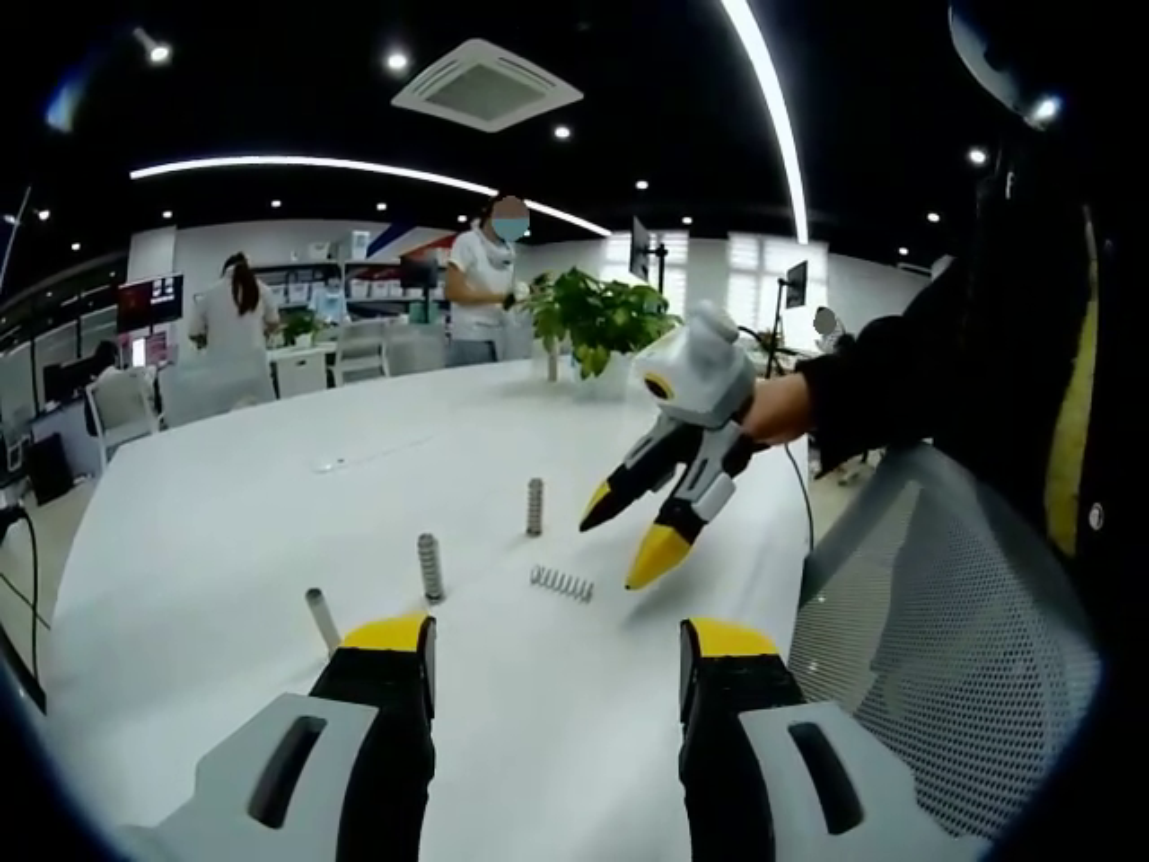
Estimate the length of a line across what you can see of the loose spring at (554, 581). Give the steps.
Real size ≈ 5.4 cm
Edge pixels: (530, 573), (592, 593)
Size in pixels = √((592 - 530)² + (593 - 573)²) = 65 px
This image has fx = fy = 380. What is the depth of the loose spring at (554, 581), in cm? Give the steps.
Depth = focal length × real size / size in pixels = 380 × 5.4 / 65 = 31.6 cm
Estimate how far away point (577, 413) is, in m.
0.813
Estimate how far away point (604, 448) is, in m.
0.618
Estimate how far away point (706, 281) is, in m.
4.928
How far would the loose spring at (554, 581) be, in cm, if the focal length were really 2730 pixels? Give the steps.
Depth = focal length × real size / size in pixels = 2730 × 5.4 / 65 = 226.8 cm
